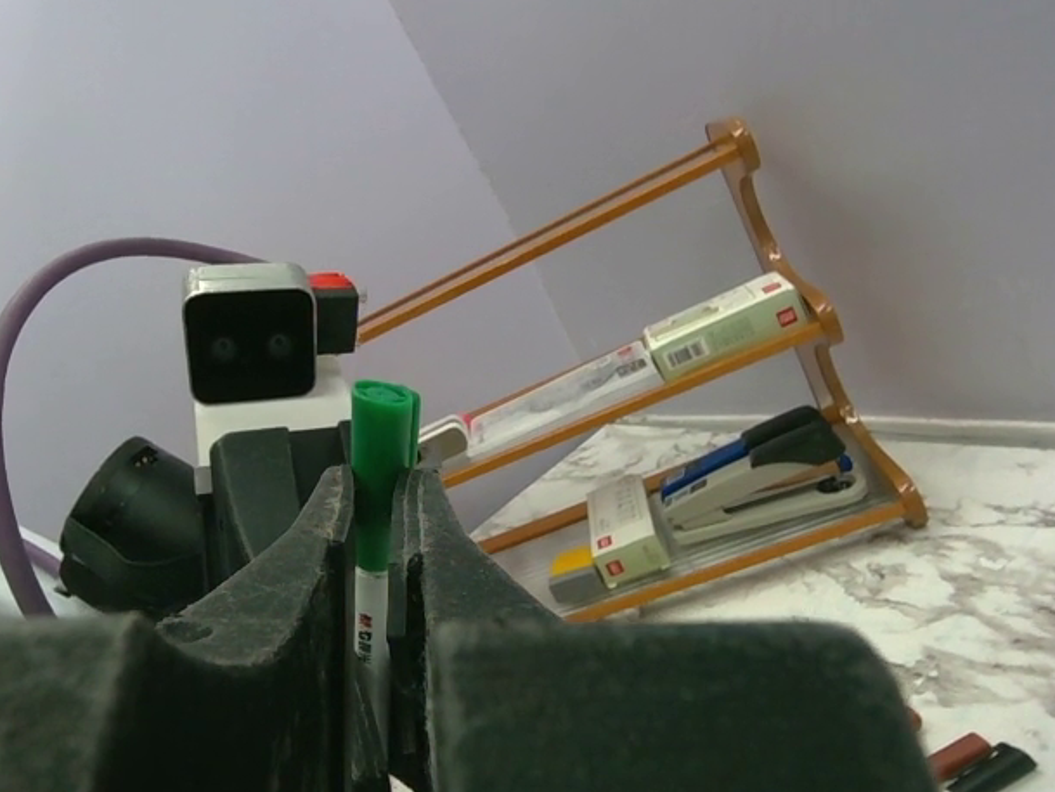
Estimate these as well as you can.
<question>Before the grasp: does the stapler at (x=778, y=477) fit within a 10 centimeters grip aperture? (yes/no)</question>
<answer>Yes.</answer>
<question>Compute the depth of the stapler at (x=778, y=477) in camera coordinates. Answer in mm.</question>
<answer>586</answer>
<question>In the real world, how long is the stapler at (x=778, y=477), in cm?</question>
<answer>14.9</answer>
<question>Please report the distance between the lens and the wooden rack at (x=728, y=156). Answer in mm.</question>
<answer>537</answer>
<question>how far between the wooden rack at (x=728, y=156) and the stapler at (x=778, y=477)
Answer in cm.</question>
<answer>24.8</answer>
